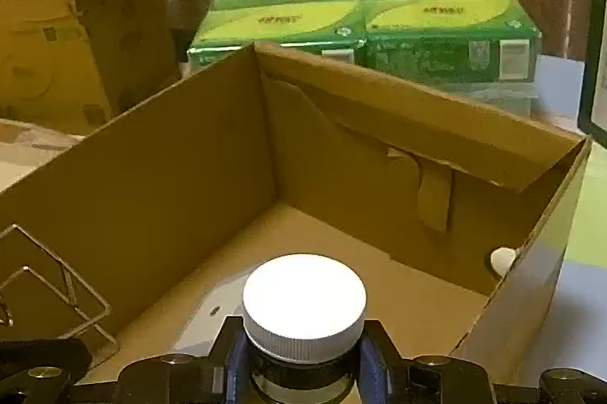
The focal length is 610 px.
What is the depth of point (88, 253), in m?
0.318
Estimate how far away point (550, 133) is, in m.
0.259
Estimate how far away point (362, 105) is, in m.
0.328
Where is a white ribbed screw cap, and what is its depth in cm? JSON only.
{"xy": [301, 303], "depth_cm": 12.9}
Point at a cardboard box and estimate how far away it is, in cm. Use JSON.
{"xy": [60, 52], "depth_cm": 105.7}
